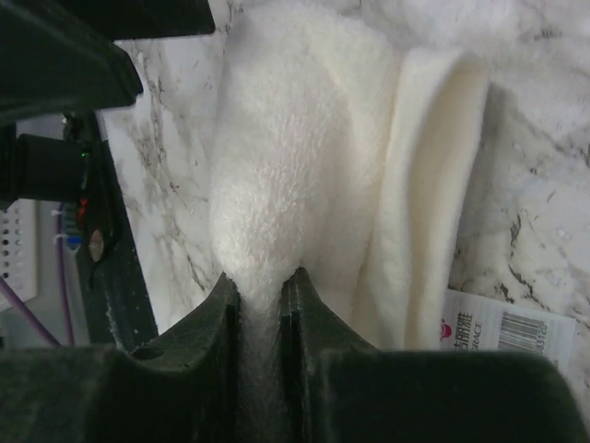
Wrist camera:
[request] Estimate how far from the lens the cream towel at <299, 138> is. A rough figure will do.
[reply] 13 cm
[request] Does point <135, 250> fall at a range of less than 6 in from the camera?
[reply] no
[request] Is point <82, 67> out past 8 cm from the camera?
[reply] yes
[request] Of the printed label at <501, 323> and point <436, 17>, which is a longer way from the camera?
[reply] point <436, 17>
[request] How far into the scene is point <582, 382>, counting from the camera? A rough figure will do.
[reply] 12 cm
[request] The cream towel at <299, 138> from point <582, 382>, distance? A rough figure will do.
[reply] 11 cm
